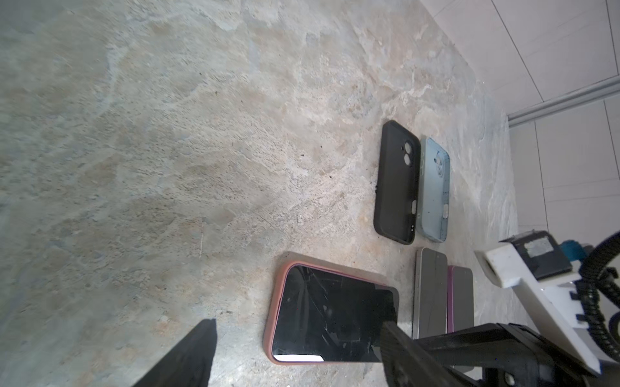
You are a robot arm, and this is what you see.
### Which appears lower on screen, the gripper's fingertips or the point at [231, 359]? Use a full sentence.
In the image, the point at [231, 359] appears lower than the gripper's fingertips.

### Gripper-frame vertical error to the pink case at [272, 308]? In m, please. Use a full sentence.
The gripper's vertical error to the pink case at [272, 308], expressed in its own frame, is 0.064 m down.

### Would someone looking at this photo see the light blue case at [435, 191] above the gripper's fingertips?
Yes.

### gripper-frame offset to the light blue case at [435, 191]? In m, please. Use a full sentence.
In the end effector's frame, the offset from the fingertips to the light blue case at [435, 191] is 0.225 m to the right, 0.049 m down and 0.259 m forward.

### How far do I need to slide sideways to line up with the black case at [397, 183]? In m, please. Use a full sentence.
The left-right offset of the black case at [397, 183] with respect to the end effector is 0.138 m to the right.

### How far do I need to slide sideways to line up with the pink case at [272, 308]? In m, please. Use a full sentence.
The left-right offset of the pink case at [272, 308] with respect to the end effector is 0.021 m to the left.

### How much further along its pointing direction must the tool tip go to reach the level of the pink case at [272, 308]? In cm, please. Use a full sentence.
The approach depth from the fingertips to the pink case at [272, 308] is about 6.4 cm.

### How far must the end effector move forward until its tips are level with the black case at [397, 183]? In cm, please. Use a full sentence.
Ignoring sideways offset, the black case at [397, 183] is ahead of the fingertips along the tool axis by 21.2 cm.

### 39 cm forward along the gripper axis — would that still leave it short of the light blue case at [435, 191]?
no

